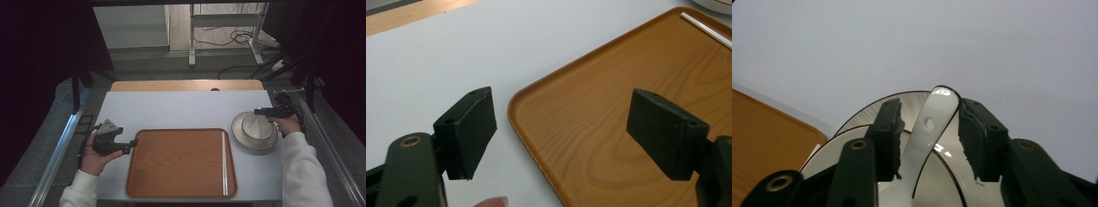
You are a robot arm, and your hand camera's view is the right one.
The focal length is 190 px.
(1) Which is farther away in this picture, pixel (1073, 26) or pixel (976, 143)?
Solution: Pixel (1073, 26)
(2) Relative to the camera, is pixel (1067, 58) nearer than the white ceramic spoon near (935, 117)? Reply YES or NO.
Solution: NO
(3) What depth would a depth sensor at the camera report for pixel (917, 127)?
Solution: Approximately 10.0 centimetres
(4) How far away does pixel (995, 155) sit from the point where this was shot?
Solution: Approximately 7.3 centimetres
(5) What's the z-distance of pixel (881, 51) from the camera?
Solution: Approximately 25.1 centimetres
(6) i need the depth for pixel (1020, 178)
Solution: Approximately 5.8 centimetres
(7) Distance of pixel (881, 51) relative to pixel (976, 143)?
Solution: Approximately 20.6 centimetres
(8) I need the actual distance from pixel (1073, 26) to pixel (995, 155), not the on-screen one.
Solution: Approximately 18.9 centimetres
